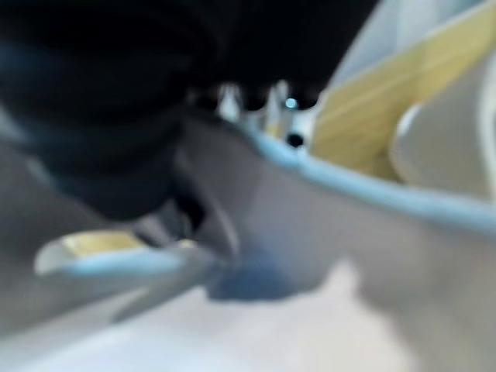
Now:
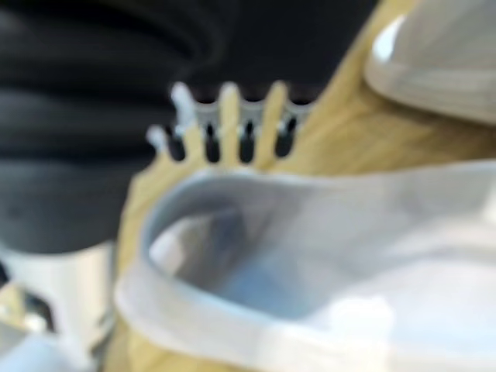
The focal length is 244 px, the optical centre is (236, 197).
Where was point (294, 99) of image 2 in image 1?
on the gripper
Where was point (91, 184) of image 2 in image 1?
on the gripper
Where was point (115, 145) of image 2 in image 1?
on the gripper
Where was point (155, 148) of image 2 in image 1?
on the gripper
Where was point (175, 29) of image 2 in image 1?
on the gripper
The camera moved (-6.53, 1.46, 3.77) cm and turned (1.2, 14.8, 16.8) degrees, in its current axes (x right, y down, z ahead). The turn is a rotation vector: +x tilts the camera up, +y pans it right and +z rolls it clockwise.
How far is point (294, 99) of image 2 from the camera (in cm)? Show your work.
In image 1: it moves with the camera, so can't triangulate
Depth: about 9.8 cm
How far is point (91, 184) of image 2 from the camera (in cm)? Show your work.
In image 1: it moves with the camera, so can't triangulate
Depth: about 6.6 cm
